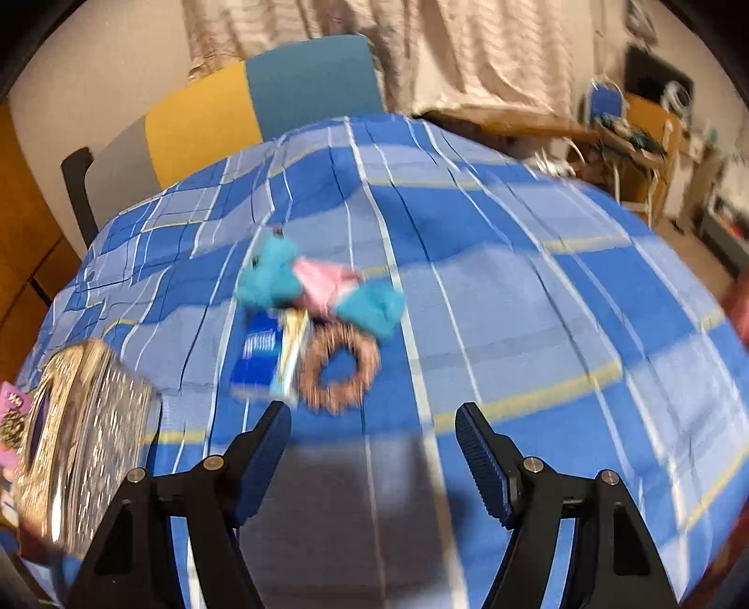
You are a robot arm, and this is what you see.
Toward which side of the frame must the cloth at (550, 311) be moved to get to the small blue tissue pack? Pick left or right.
[1] left
[2] right
Answer: [1]
If the scrunchie were picked up and set down at the cloth at (550, 311), which way would it have moved across the image: left or right?
[1] right
[2] left
Answer: [1]
Determine whether the small blue tissue pack is down or up from the plush toy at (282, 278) in the image.
[1] up
[2] down
Answer: [2]
Would the robot find the scrunchie too wide for its fingers, which open to 3 cm?
[1] No
[2] Yes
Answer: [2]
